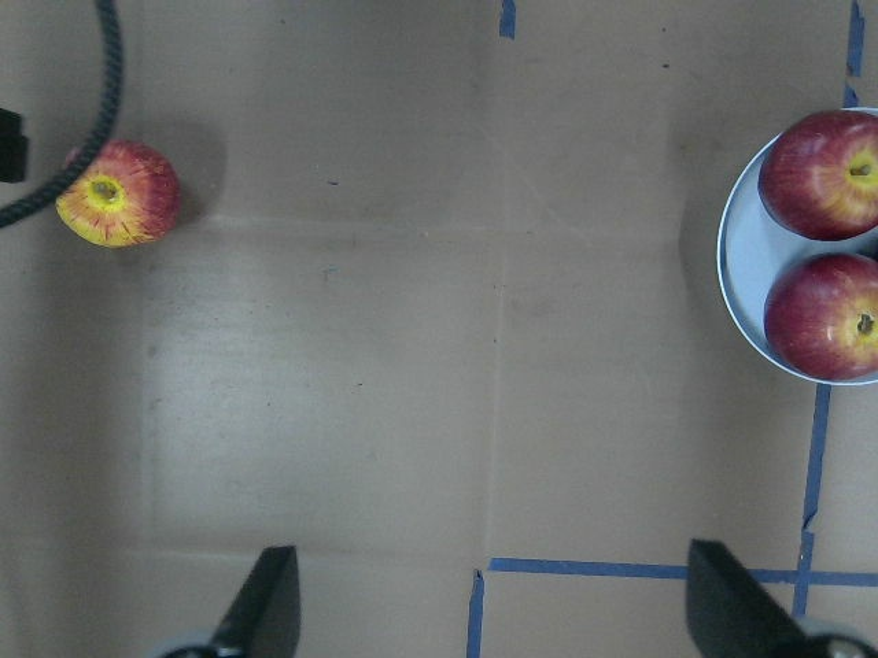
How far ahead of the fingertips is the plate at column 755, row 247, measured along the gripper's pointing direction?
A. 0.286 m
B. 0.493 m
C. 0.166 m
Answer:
A.
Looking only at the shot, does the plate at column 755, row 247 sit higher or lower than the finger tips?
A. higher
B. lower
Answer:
A.
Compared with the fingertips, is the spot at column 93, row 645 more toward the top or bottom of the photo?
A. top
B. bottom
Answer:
B.
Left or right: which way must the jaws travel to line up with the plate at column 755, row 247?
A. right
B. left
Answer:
A.
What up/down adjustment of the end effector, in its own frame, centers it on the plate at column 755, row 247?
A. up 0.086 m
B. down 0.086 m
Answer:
A.
